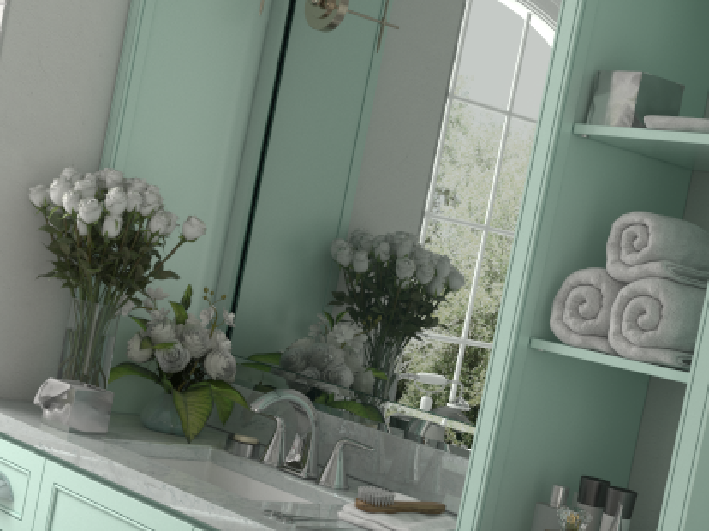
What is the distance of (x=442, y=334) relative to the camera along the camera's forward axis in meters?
3.63

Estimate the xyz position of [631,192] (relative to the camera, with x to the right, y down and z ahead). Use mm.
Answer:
(549, -144, 3065)

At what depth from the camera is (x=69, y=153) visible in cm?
397

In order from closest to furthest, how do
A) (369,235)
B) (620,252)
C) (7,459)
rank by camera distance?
(620,252) → (7,459) → (369,235)

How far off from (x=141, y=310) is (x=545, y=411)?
149cm

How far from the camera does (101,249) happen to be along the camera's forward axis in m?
3.82

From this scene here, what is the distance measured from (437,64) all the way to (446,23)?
0.34 ft

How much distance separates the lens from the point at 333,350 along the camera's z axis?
3.91 meters

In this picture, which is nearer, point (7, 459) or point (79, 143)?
point (7, 459)

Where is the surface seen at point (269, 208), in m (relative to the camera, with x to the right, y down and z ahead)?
(-0.23, -0.16, 4.18)

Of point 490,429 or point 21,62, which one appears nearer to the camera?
point 490,429

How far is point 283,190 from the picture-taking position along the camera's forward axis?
4.14 m

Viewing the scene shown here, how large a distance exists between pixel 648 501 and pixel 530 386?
0.42 metres

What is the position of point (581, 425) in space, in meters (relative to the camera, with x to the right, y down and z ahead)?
(0.45, 0.32, 3.06)

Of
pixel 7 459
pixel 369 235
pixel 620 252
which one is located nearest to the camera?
pixel 620 252

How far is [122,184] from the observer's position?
377 centimetres

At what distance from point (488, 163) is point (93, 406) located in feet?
3.63

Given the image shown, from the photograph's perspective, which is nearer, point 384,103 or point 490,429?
point 490,429

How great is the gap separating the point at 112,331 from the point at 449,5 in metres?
1.16

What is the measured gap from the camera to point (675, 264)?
2769 millimetres

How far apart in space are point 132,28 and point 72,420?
1087 mm

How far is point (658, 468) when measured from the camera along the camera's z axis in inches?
124

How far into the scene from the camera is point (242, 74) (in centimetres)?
424
